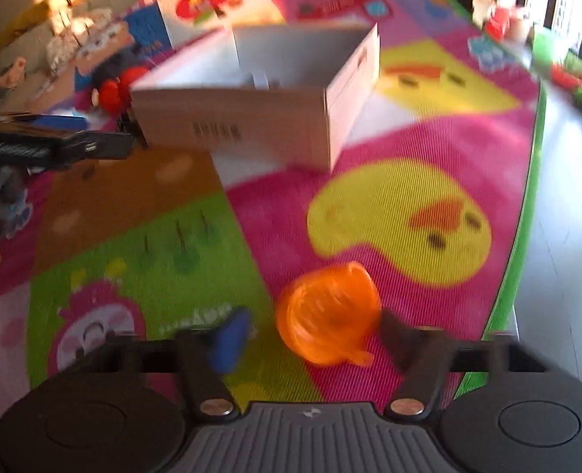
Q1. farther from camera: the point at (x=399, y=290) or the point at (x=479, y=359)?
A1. The point at (x=399, y=290)

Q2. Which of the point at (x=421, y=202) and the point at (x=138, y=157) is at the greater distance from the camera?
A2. The point at (x=138, y=157)

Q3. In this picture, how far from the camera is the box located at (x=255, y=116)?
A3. 22.8 centimetres

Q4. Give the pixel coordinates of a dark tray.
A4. The camera can't see the dark tray from here.

